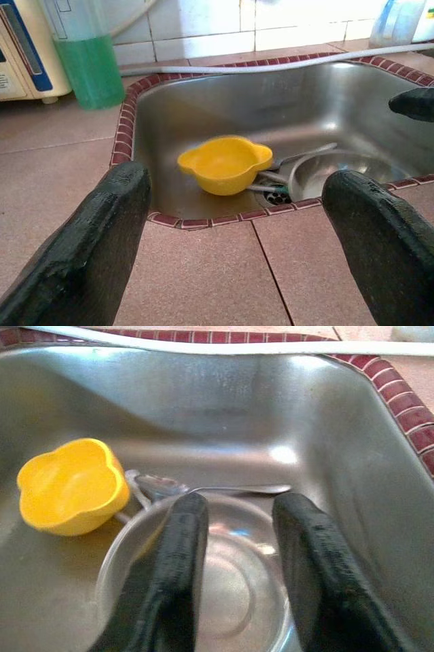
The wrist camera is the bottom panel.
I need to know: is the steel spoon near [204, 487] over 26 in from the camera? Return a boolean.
false

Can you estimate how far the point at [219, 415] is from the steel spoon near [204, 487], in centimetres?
around 8.5 cm

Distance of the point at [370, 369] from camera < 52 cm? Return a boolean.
true

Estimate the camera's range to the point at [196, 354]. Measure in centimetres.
around 26.7 cm

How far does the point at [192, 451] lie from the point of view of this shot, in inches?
around 13.6 in

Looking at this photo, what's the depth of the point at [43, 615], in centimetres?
around 24.0 cm

